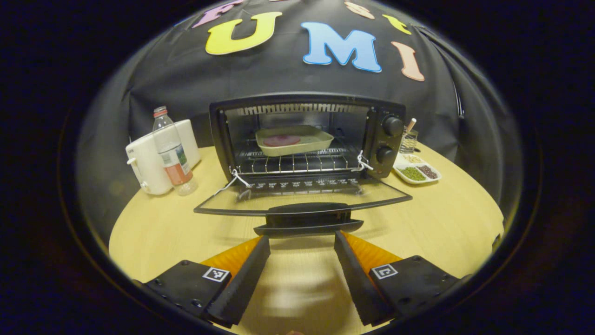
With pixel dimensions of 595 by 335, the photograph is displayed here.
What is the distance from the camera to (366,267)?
7.1 cm

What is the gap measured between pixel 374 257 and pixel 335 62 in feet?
2.146

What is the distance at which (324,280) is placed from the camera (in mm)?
127

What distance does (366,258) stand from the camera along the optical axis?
8.2cm

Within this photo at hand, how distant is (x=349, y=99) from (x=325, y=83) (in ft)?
1.221

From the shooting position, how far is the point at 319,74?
445mm

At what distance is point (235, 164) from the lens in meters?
0.266

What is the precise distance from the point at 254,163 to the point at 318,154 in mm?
149

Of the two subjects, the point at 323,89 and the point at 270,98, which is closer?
the point at 270,98

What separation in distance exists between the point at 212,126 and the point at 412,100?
827mm

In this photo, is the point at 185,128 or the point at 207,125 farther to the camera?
the point at 207,125

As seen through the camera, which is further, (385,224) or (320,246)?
(385,224)

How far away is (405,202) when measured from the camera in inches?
9.13

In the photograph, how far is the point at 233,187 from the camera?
295mm

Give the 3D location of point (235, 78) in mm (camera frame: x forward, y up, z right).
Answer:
(419, 390, -232)

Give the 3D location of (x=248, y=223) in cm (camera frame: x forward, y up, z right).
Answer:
(21.7, -9.7, -7.8)

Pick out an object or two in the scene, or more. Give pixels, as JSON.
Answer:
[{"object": "worktop", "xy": [441, 218]}, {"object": "open oven", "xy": [307, 139]}]

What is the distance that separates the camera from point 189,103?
16.94 inches
